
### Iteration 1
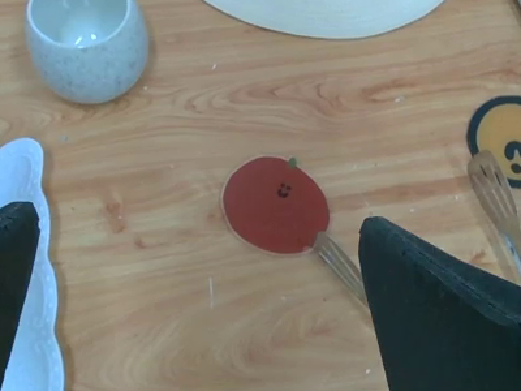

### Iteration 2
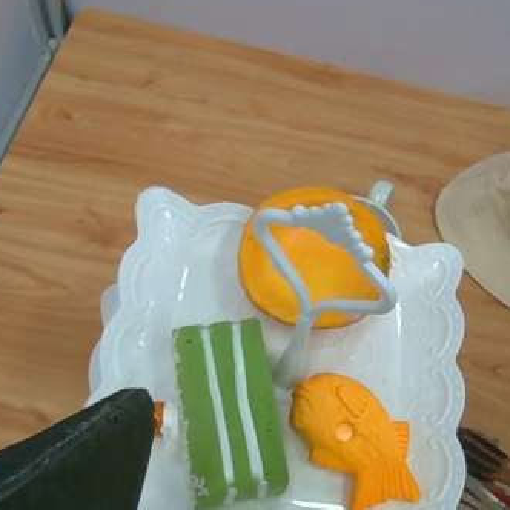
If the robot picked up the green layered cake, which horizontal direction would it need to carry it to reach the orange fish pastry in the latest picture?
right
